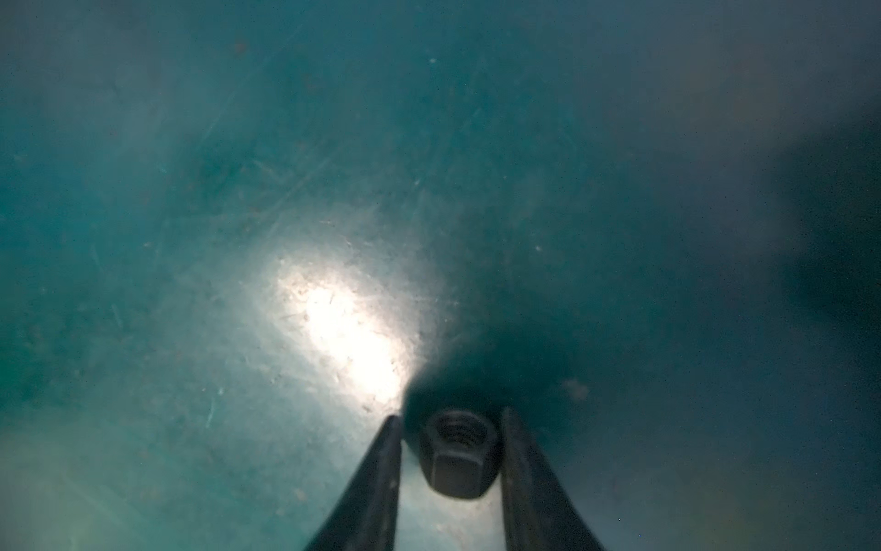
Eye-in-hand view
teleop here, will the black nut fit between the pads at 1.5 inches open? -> yes
